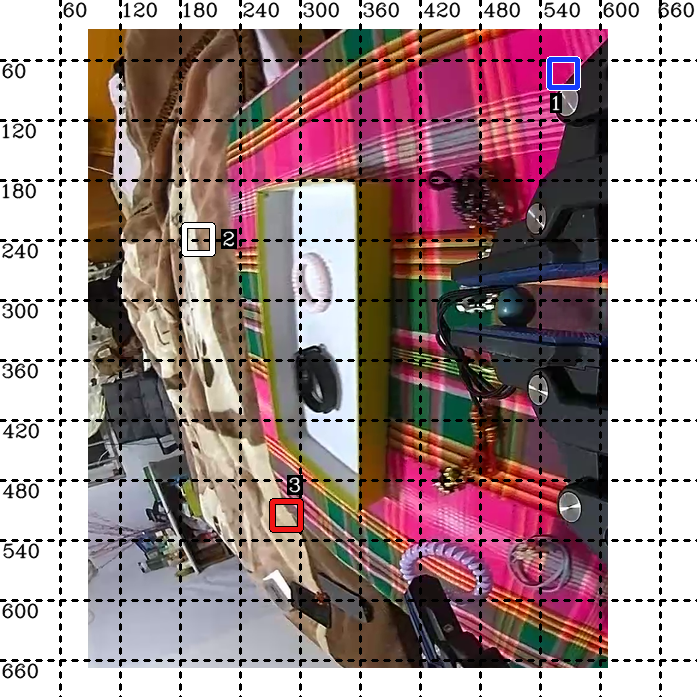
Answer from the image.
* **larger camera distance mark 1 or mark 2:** mark 2
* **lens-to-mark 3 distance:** 78 centimeters
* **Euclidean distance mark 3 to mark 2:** 64 centimeters
